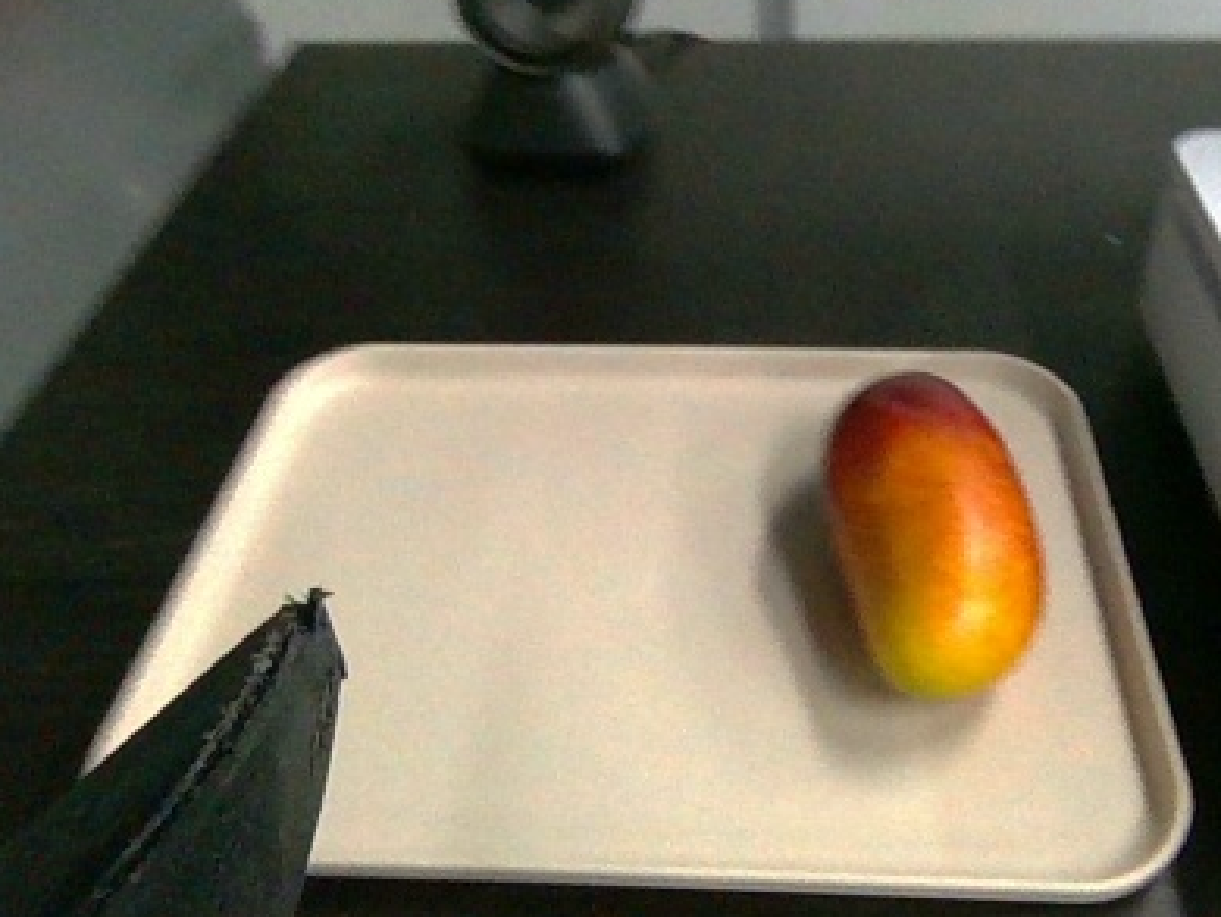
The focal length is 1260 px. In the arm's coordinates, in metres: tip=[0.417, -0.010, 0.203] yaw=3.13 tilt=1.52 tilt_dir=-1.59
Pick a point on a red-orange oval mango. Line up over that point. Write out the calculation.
Red-orange oval mango: pixel (934, 530)
Spot straight below the gripper: below the picture
Gap right in the picture ≈ 0.052 m
Gap up in the picture ≈ 0.197 m
Picture right, in the arm's axes = (cos(yaw), sin(yaw)) = (cos(3.13), sin(3.13)) = (-1.000, 0.012)
Picture up, in the arm's axes = (-sin(yaw), cos(yaw)) = (-0.012, -1.000)
Move = gap right · picture right + gap up · picture up = 0.052 · (-1.000, 0.012) + 0.197 · (-0.012, -1.000) = (-0.054, -0.196) m
Target = tip + move = (0.417, -0.010) + (-0.054, -0.196) = (0.363, -0.206) m
Distance to move = √((-0.054)² + (-0.196)²) = 0.203 m
Lined up to begin with (within 0.02 m)? 0.203 ≥ 0.02, so no
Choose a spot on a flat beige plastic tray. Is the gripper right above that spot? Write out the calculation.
Flat beige plastic tray: pixel (477, 621)
Spot straight below the gripper: below the picture
Gap right in the picture ≈ -0.086 m
Gap up in the picture ≈ 0.214 m
Picture right, in the arm's axes = (cos(yaw), sin(yaw)) = (cos(3.13), sin(3.13)) = (-1.000, 0.012)
Picture up, in the arm's axes = (-sin(yaw), cos(yaw)) = (-0.012, -1.000)
Move = gap right · picture right + gap up · picture up = -0.086 · (-1.000, 0.012) + 0.214 · (-0.012, -1.000) = (0.083, -0.215) m
Target = tip + move = (0.417, -0.010) + (0.083, -0.215) = (0.500, -0.225) m
Distance to move = √(0.083² + (-0.215)²) = 0.230 m
Lined up (within 0.02 m)? 0.230 ≥ 0.02, so no
